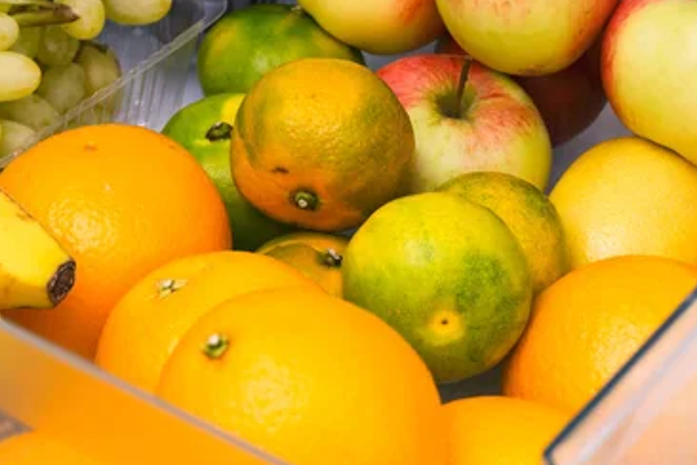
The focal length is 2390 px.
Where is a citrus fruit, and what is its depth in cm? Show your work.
Position in the image: (111, 218)
Opposite edges: (33, 330), (166, 138)
Apparent size = √((166 − 33)² + (330 − 138)²) = 234 px
Physical size ≈ 7.2 cm
Distance from the camera = focal length × physical size / apparent size = 2390 × 7.2 / 234 = 73.5 cm
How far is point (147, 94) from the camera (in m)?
0.887
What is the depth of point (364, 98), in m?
0.752
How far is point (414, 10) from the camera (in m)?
0.853
